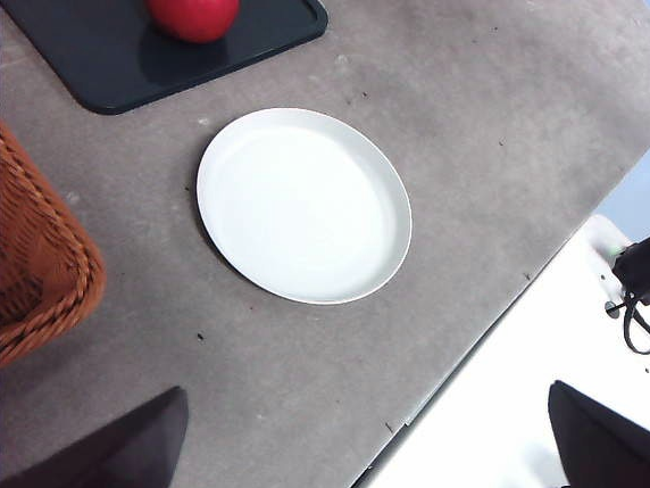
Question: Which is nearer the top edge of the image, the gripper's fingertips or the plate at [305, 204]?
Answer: the plate at [305, 204]

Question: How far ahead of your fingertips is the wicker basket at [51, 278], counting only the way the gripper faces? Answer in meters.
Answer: approx. 0.195 m

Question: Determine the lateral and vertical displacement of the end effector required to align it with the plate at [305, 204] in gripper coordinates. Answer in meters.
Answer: left 0.058 m, then down 0.030 m

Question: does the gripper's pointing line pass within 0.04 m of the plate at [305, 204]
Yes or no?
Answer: no

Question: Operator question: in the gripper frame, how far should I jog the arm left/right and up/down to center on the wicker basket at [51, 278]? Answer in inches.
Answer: left 7.8 in, then down 1.7 in

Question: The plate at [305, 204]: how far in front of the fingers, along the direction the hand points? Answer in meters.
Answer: approx. 0.338 m

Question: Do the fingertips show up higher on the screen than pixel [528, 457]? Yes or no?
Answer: yes

